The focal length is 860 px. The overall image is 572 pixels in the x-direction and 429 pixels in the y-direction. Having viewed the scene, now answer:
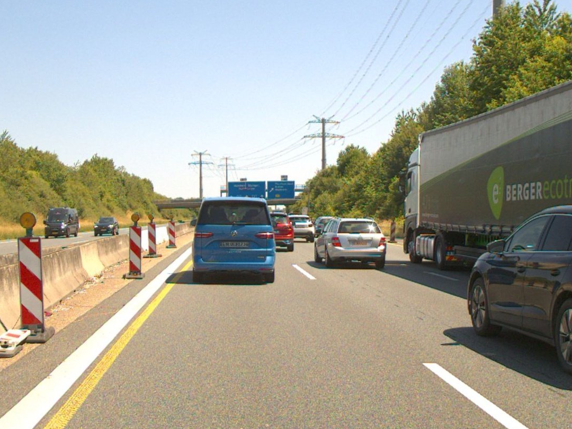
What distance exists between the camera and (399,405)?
691cm

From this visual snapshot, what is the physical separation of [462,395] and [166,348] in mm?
3691

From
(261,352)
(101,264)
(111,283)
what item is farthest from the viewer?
(101,264)

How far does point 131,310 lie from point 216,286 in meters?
4.88

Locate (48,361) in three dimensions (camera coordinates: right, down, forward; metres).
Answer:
(-2.47, 1.46, 8.81)

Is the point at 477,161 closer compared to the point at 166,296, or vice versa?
the point at 166,296

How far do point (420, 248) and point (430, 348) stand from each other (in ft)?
58.6

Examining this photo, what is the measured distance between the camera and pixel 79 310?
13461 mm

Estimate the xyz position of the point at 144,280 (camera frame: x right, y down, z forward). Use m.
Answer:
(-3.28, 1.46, 19.76)

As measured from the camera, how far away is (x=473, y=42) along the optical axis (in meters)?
62.5

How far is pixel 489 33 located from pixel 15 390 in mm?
63708

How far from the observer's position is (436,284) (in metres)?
19.2

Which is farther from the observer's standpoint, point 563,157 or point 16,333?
point 563,157

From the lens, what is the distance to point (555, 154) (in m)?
16.8

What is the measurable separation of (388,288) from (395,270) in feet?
20.3

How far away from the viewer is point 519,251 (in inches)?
404

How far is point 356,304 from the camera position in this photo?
1482 cm

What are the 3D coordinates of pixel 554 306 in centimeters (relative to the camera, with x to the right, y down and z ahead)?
(279, 92, 905)

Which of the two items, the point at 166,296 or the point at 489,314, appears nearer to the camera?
the point at 489,314

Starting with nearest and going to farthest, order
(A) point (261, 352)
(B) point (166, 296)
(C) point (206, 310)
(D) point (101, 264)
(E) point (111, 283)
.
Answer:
(A) point (261, 352), (C) point (206, 310), (B) point (166, 296), (E) point (111, 283), (D) point (101, 264)

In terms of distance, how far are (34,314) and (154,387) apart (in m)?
3.30

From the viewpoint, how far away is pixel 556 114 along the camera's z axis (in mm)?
16756

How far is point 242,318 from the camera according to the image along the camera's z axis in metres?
12.7
